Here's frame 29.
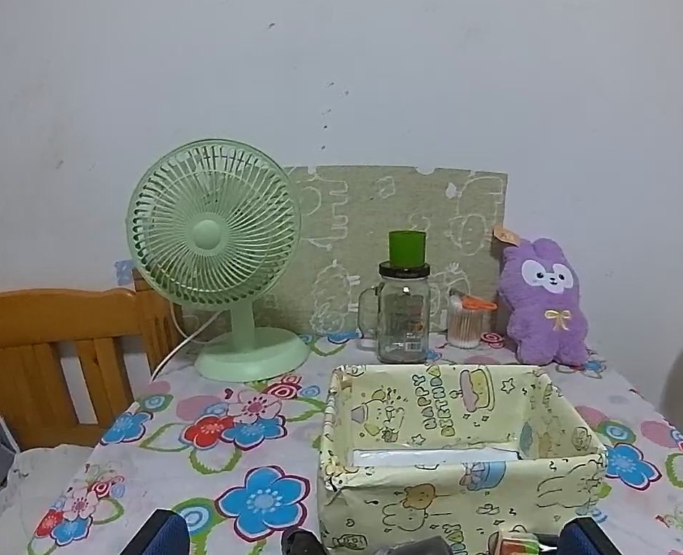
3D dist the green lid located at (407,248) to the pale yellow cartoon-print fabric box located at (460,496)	40.2 centimetres
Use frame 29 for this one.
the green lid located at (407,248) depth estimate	60.7 centimetres
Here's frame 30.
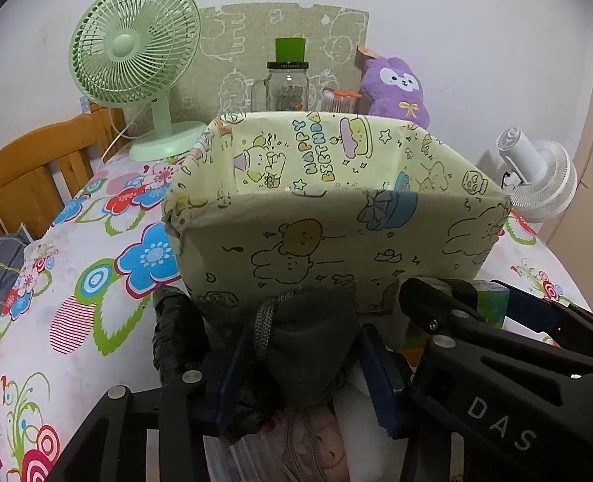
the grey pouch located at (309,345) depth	10.6 centimetres
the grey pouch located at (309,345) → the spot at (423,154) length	19.7 centimetres
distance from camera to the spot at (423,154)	21.3 centimetres
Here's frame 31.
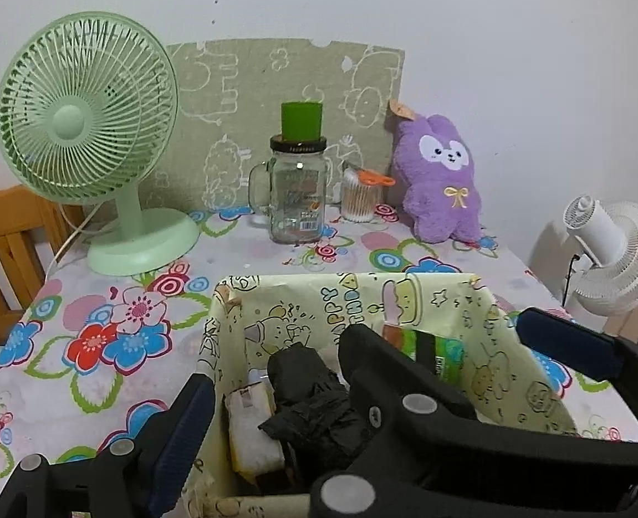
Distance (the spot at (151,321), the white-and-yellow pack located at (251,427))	22.5 centimetres
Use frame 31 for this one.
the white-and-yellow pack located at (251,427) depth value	14.9 centimetres
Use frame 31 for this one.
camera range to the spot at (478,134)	57.7 centimetres
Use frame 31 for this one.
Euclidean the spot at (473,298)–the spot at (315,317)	12.1 centimetres
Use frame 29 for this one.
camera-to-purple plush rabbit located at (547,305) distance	62.0 centimetres
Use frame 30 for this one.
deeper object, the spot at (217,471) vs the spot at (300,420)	The spot at (300,420)
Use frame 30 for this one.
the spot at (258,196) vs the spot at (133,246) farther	The spot at (133,246)
